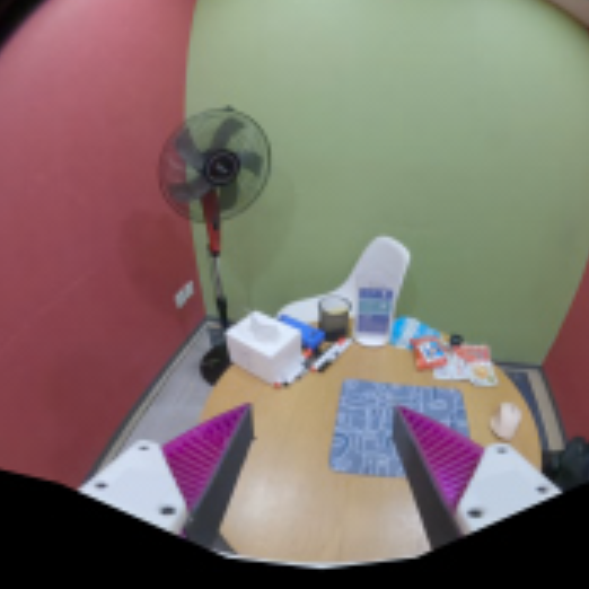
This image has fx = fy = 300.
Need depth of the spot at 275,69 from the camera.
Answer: Somewhere near 44.1in.
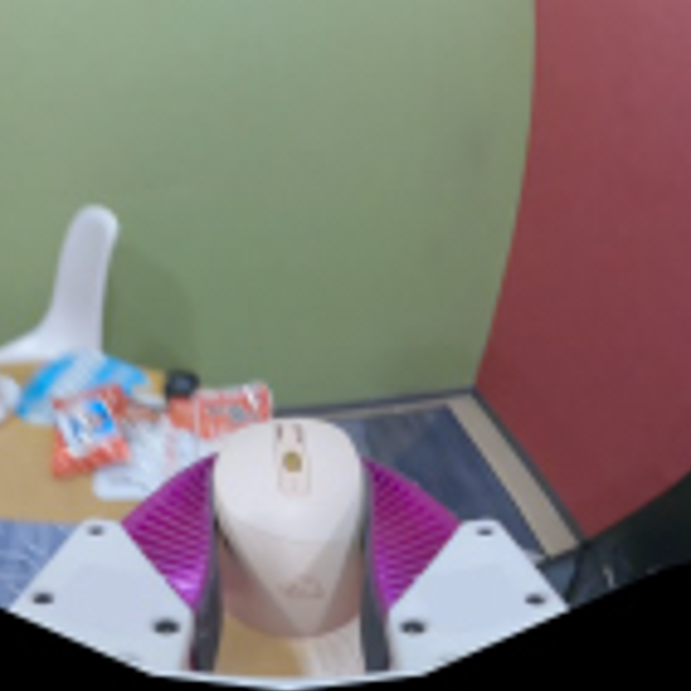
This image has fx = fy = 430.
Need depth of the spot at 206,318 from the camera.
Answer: Somewhere near 48.1in.
